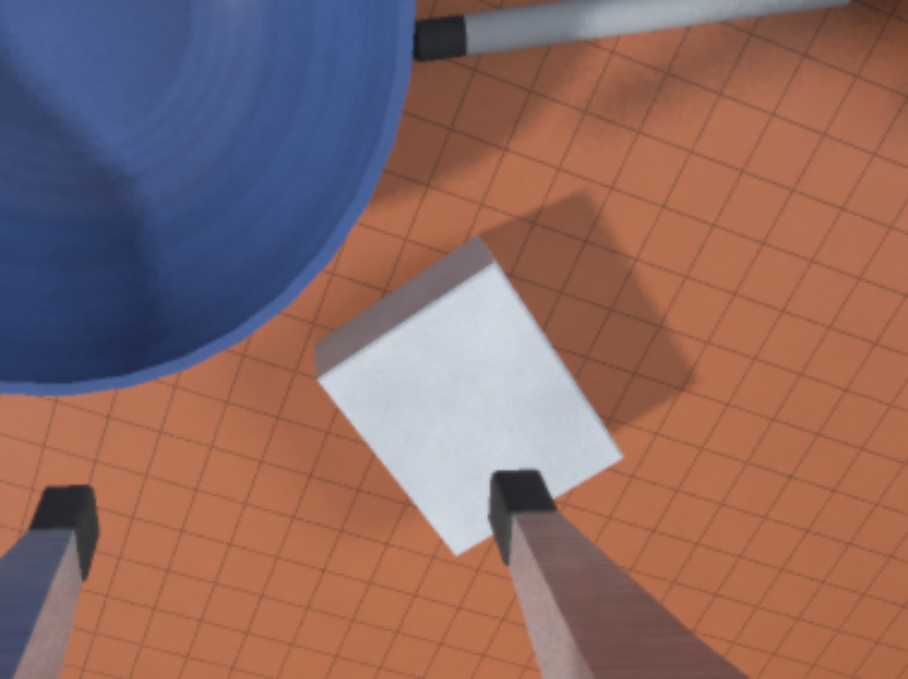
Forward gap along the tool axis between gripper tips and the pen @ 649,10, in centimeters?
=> 9 cm
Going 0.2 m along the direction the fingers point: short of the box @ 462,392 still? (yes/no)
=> no
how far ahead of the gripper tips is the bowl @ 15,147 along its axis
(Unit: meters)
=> 0.10 m
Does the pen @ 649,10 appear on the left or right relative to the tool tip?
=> right
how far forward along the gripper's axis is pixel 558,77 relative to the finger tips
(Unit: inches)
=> 4 in
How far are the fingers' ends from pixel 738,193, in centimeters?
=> 16 cm
